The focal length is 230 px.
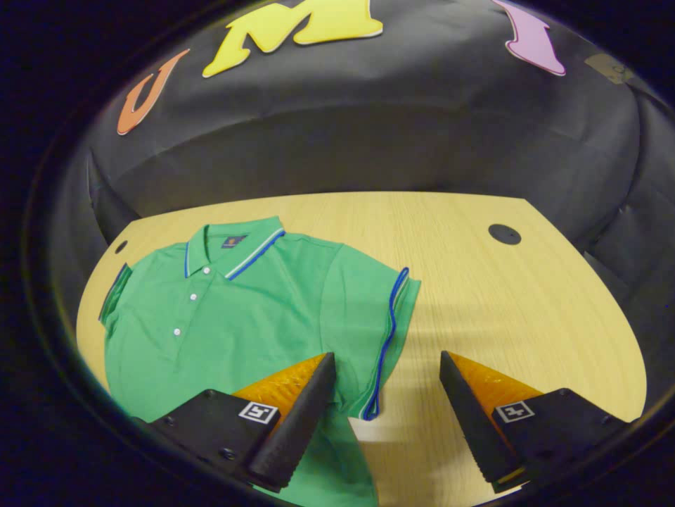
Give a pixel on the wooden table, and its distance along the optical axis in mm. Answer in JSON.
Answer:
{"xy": [494, 296], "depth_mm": 186}

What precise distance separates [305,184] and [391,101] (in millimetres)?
230

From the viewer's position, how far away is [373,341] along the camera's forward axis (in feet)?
0.566

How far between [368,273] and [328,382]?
14.1 centimetres

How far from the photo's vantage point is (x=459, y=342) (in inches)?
6.11

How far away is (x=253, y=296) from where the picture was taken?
224mm

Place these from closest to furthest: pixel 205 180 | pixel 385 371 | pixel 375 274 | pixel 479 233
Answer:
pixel 385 371 < pixel 375 274 < pixel 479 233 < pixel 205 180

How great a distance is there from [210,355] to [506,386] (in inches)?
8.94

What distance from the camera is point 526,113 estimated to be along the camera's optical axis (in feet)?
0.694

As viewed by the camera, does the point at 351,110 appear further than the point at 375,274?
Yes

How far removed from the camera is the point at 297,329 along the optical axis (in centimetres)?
18.7

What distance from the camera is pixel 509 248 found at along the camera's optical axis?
0.240 metres

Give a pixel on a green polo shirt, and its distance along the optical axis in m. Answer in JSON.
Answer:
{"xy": [240, 310], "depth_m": 0.209}

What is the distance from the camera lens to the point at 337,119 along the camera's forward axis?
0.308 metres

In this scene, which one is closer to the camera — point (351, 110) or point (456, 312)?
point (456, 312)

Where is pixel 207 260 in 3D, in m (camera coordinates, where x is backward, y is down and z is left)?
(-0.280, 0.010, 0.187)

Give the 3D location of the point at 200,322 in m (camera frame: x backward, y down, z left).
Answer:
(-0.197, 0.079, 0.150)

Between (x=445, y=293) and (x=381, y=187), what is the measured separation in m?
0.274

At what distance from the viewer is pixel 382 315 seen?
0.194 meters
